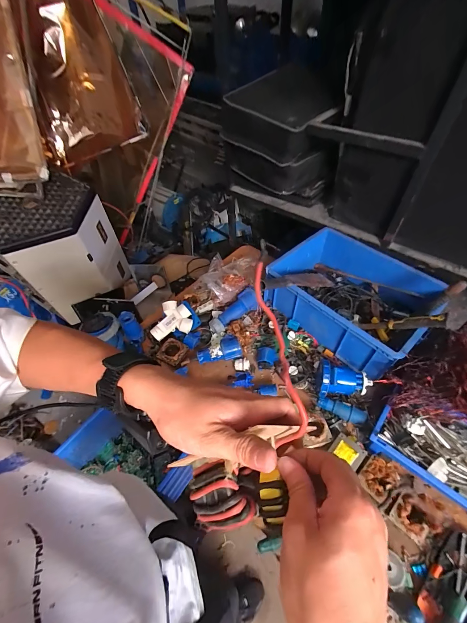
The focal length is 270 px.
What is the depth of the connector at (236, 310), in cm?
95.7
